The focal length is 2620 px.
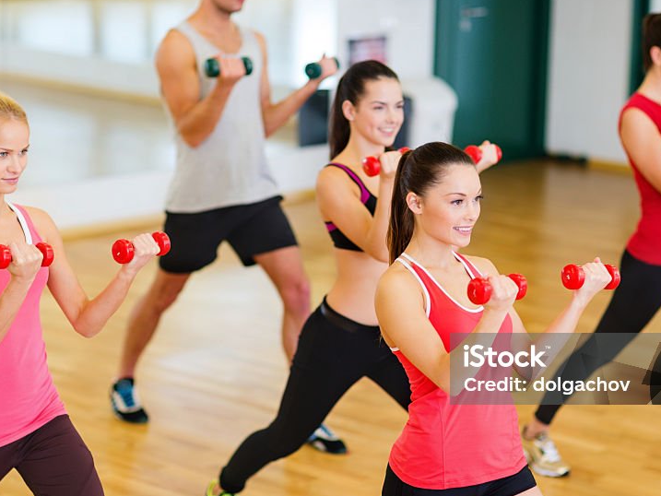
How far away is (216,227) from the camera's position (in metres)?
8.98

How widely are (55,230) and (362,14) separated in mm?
11048

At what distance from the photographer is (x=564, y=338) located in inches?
205

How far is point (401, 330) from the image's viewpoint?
16.7 ft

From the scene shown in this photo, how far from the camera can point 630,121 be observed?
778 cm

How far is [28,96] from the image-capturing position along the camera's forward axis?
14343 mm

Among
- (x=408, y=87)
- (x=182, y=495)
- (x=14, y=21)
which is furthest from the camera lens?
(x=408, y=87)

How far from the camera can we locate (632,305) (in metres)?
7.99

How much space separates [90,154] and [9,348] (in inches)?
377

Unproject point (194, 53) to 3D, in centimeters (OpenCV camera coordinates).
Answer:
(-45, -65, 875)

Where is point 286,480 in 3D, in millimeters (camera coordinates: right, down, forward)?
(-140, 734, 8264)

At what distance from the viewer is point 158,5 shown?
15.1 meters

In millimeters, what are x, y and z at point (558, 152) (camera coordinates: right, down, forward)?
(1695, -710, 19500)

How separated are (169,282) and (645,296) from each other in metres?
1.90

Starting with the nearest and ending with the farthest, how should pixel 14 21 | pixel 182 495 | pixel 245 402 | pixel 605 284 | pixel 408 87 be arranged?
1. pixel 605 284
2. pixel 182 495
3. pixel 245 402
4. pixel 14 21
5. pixel 408 87

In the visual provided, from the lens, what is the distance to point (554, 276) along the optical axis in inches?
519

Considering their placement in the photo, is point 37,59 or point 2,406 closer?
point 2,406

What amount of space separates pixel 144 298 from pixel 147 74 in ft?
20.3

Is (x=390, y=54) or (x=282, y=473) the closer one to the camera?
(x=282, y=473)

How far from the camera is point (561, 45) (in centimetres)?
1913

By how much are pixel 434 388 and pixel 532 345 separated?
9.0 inches

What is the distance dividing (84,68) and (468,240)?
32.1 feet

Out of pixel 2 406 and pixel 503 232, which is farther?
pixel 503 232
